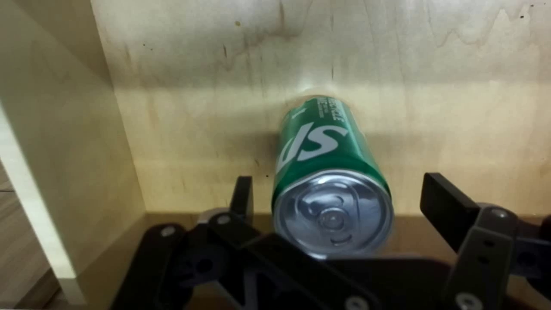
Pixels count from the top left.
Estimate the distance between the camera and point (x=314, y=116). A rough figure will do.
~185 millimetres
Work out how far point (x=314, y=116) is from the green soda can seen at (x=327, y=157). A rough figure will do.
~47 millimetres
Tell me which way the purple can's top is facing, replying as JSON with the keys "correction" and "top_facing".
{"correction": "The can is green, not purple.", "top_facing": "toward the camera"}
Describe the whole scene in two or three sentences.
A green soda can with white lettering sits against a pale wooden surface, with its silver top toward the camera. Black gripper parts with visible screws reach in from the bottom of the view. A wooden side panel stands at the left, with a darker brown surface beyond it.
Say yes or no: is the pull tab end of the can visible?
Yes, it's visible.
Tell me the distance from the viewpoint to the green soda can seen at (x=327, y=157). A rough figure will do.
~144 millimetres
